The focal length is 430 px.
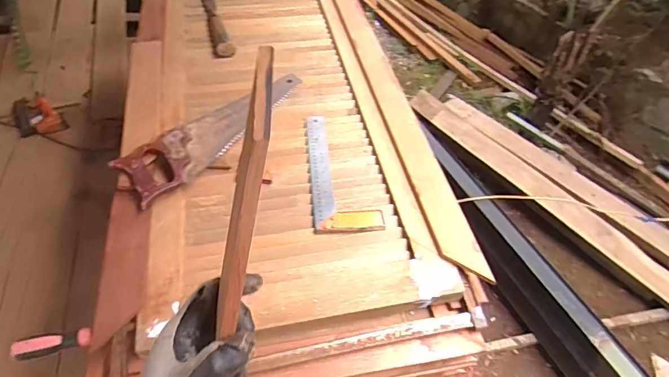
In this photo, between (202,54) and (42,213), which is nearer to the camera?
(202,54)

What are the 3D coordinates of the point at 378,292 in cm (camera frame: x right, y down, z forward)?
(7.0, 16.3, 67.0)

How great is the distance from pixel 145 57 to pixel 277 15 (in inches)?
15.70

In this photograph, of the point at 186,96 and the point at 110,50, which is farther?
the point at 110,50

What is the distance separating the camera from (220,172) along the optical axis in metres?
0.804

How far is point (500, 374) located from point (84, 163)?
1.982 m

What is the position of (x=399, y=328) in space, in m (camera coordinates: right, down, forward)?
(0.101, 0.217, 0.663)

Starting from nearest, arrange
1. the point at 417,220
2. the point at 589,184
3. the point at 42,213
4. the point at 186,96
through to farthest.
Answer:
the point at 417,220 < the point at 186,96 < the point at 42,213 < the point at 589,184

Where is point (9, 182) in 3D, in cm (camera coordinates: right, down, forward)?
(-122.5, -2.2, 160.7)

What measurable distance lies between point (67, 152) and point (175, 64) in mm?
1013

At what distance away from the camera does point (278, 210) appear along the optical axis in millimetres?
770

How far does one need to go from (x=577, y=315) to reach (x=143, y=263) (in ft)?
5.908

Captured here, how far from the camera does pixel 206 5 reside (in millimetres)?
1190

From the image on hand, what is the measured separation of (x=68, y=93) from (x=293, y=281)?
5.692 ft

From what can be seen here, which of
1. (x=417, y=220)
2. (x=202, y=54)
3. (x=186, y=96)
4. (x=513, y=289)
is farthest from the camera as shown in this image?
(x=513, y=289)

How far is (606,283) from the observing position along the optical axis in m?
2.260

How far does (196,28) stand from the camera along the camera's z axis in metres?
1.107

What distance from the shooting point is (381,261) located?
706mm

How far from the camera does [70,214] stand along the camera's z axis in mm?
1531

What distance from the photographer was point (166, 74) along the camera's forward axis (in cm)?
97.4

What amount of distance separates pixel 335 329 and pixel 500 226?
1661 mm

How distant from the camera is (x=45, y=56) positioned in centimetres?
201.7
